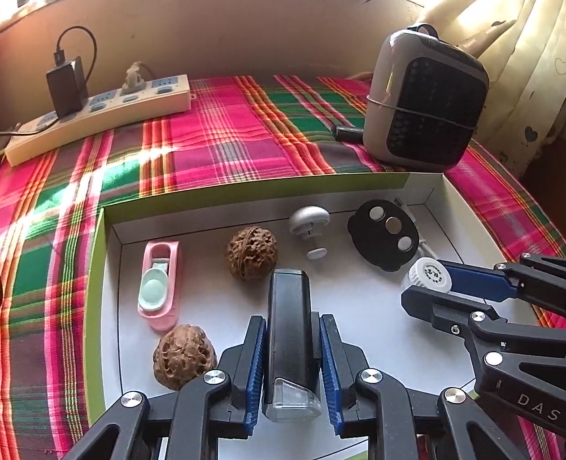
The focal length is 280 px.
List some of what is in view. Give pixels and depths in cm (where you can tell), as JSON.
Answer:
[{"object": "black bike light", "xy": [291, 321], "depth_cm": 10.4}, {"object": "pink holder", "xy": [158, 285], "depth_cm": 12.0}, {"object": "grey fan heater", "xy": [425, 96], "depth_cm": 19.3}, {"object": "grey knob", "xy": [310, 222], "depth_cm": 15.8}, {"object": "black charger", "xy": [68, 88]}, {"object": "small white-capped jar", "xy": [428, 273], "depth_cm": 14.1}]

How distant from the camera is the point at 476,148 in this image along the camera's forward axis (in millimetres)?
349

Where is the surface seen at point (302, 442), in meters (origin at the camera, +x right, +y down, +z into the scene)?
(0.009, 0.096, 0.099)

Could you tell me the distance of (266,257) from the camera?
0.14 m

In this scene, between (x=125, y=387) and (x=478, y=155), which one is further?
(x=478, y=155)

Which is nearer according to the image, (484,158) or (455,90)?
(455,90)

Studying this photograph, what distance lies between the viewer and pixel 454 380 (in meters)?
0.12

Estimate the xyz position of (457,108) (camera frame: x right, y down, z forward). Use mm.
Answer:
(156, -114, 198)

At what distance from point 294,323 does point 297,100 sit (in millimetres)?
314

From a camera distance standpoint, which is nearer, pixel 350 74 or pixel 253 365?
pixel 253 365

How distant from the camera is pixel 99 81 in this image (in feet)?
1.11

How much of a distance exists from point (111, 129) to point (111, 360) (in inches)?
10.33

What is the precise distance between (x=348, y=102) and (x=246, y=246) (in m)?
0.31

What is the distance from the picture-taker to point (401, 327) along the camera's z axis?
0.14m

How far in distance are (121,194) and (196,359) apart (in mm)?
152

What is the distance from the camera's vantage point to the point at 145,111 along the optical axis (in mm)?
264

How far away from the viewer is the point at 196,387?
70 mm

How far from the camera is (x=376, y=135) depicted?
9.02 inches
